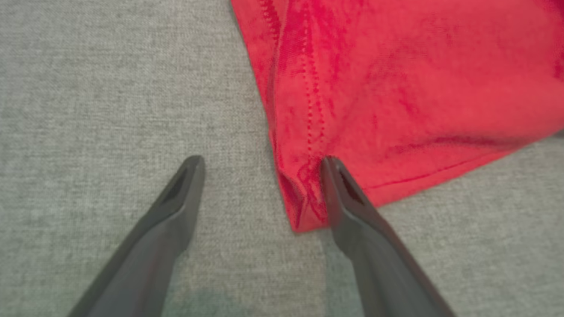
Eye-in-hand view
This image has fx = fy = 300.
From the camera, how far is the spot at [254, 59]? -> Around 0.114 m.
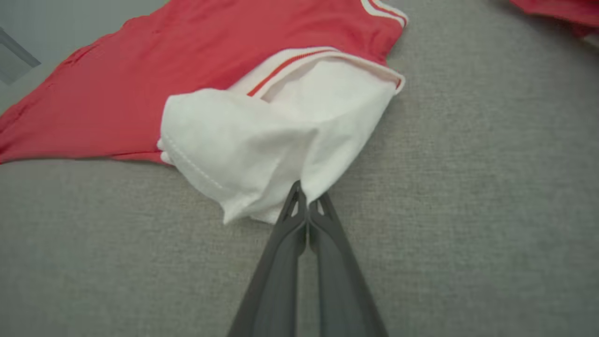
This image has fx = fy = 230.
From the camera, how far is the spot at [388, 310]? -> Around 0.087 m.
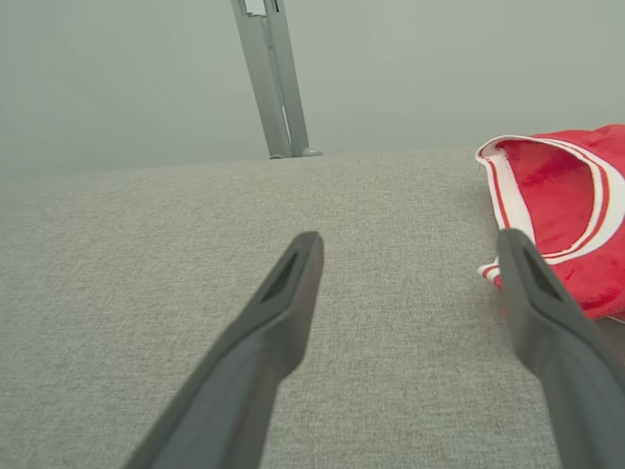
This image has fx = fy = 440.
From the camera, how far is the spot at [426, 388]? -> Around 0.209 m.
